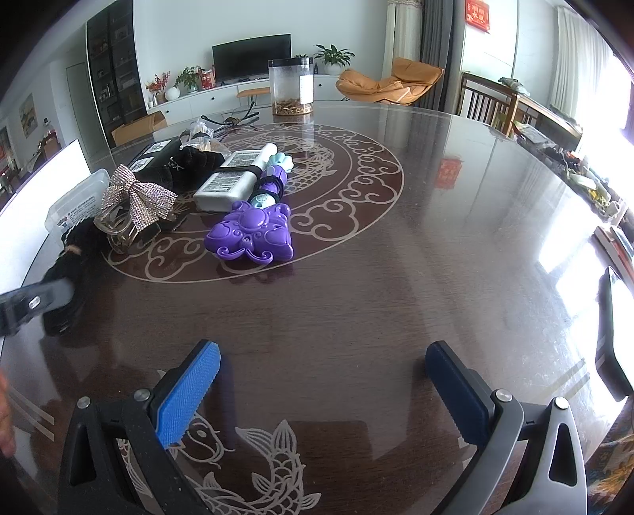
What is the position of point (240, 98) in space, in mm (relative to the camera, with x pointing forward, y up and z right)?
(2120, 1935, -897)

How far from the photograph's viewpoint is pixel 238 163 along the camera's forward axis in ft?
0.697

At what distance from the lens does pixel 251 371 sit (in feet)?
0.357

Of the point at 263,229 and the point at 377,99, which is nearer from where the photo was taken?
the point at 263,229

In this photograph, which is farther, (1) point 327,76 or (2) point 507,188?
(1) point 327,76

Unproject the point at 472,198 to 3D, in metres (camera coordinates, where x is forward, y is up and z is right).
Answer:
(0.212, 0.077, 0.159)

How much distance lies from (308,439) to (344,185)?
19.8cm

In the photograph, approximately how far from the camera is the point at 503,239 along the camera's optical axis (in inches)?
6.76

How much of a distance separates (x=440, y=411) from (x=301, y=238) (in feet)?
0.445

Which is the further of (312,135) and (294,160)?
(312,135)

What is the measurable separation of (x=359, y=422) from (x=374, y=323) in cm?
5.3

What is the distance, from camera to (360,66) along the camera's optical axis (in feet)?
6.665

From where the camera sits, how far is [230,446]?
8.4 centimetres

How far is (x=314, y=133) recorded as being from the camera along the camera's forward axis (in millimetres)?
312

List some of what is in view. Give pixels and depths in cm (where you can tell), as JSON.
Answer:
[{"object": "white tube", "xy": [237, 179], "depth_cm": 19.0}, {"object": "purple toy", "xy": [252, 235], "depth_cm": 14.3}, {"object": "red wall hanging", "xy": [478, 9]}, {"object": "clear jar", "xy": [291, 86]}]

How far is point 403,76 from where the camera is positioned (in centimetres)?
165.9

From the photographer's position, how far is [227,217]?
0.493 ft

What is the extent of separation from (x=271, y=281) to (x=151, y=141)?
20.15 inches
